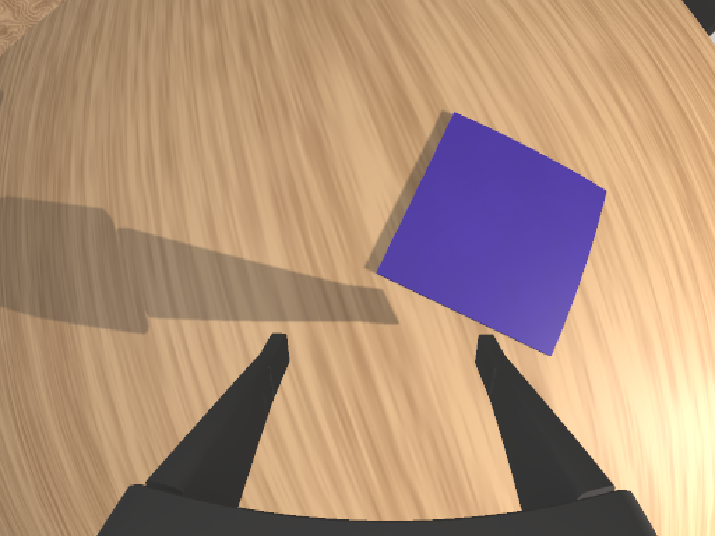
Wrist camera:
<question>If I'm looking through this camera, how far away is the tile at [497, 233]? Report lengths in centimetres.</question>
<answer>Approximately 19.1 centimetres.</answer>
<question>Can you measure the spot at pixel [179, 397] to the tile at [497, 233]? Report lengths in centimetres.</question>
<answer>Close to 21.1 centimetres.</answer>
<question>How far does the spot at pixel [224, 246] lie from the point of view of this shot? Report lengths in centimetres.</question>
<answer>Its depth is about 20.9 centimetres.</answer>
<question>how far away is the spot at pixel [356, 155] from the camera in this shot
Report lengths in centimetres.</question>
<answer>Estimated at 20.9 centimetres.</answer>
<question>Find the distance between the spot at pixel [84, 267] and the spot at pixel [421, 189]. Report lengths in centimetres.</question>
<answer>approx 23.9 centimetres</answer>
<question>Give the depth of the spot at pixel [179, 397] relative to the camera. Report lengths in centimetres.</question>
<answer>Close to 19.9 centimetres.</answer>
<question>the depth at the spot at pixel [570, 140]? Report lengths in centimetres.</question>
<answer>The camera is 20.0 centimetres from the spot at pixel [570, 140].</answer>
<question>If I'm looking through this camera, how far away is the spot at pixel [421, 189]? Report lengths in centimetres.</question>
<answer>It's roughly 19.8 centimetres from the lens.</answer>
